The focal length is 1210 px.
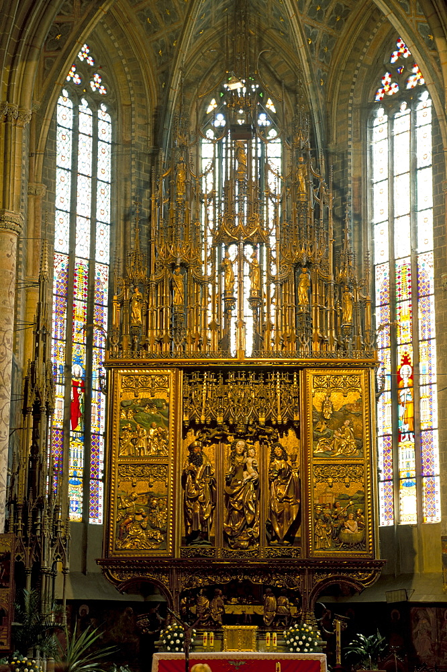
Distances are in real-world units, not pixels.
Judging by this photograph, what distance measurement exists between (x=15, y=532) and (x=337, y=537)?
556 cm

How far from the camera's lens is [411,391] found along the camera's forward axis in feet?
77.4

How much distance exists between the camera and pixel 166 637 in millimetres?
19812

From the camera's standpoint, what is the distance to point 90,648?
22328 mm

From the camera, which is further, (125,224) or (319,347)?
(125,224)

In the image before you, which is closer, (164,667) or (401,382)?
(164,667)

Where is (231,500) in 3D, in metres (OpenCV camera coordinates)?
(0.13, 2.82, 20.84)

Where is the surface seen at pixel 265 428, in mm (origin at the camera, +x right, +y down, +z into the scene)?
(731, 1608, 21141)

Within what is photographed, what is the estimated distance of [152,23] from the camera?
2588 centimetres

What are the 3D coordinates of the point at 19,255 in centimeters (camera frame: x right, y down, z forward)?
(-362, -142, 2152)

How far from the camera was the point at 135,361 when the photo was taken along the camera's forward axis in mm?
21062

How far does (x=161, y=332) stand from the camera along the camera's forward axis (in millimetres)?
21359

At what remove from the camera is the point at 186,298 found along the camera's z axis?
2252 centimetres

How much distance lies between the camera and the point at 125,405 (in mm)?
21031

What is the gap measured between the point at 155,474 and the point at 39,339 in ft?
10.7

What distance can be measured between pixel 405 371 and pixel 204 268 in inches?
188

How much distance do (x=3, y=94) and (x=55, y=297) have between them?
15.8 ft

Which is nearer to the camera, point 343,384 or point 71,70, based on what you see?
point 343,384

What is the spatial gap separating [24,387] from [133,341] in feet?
9.55

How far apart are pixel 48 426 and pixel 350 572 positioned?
18.4ft

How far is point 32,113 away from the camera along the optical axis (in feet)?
76.9
